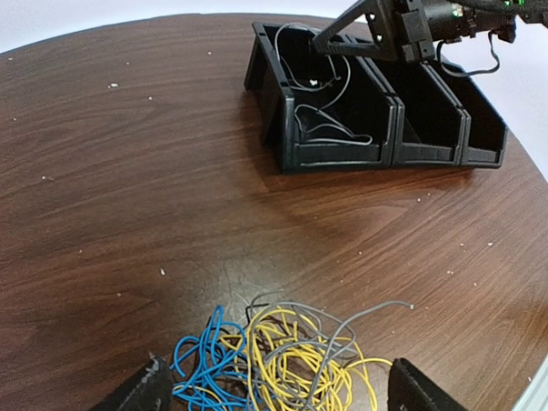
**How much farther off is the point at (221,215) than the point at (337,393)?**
by 2.5 inches

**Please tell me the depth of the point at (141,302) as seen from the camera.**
About 8.0 inches.

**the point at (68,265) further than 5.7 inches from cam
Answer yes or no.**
yes

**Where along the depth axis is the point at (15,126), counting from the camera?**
Roughly 9.9 inches.

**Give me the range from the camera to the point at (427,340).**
That's 9.4 inches.

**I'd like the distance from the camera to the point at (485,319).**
10.5 inches or so.

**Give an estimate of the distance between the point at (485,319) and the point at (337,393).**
My estimate is 7.9 inches.

